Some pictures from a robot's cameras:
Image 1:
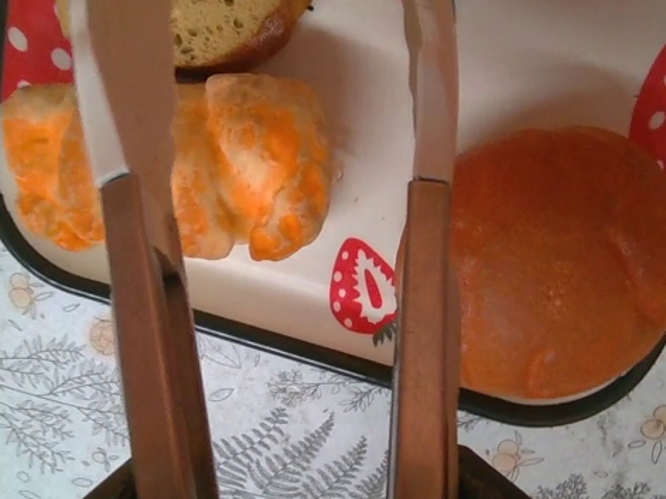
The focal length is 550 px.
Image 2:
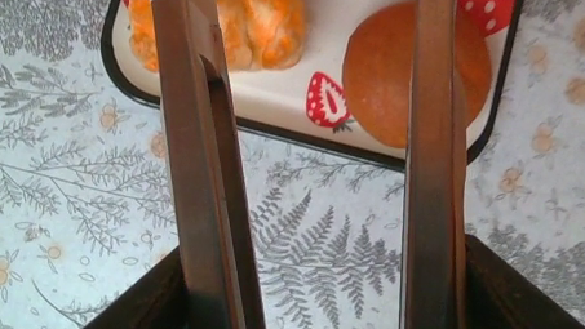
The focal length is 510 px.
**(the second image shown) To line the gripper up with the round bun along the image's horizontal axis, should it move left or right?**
right

